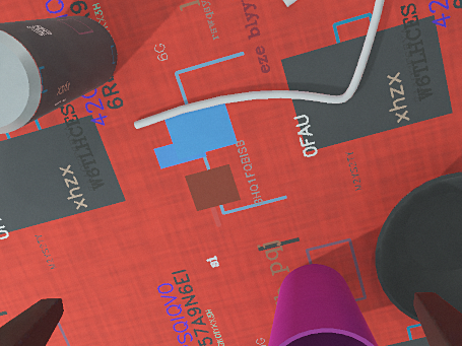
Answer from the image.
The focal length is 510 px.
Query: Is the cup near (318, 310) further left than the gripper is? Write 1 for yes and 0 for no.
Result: 0
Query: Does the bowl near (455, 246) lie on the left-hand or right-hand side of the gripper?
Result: right
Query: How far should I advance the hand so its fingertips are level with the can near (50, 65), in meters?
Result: 0.139 meters
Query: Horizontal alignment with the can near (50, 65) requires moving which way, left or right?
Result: left
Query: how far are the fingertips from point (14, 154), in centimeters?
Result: 32.1 centimeters
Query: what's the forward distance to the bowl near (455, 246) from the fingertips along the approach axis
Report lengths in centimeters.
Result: 25.0 centimeters
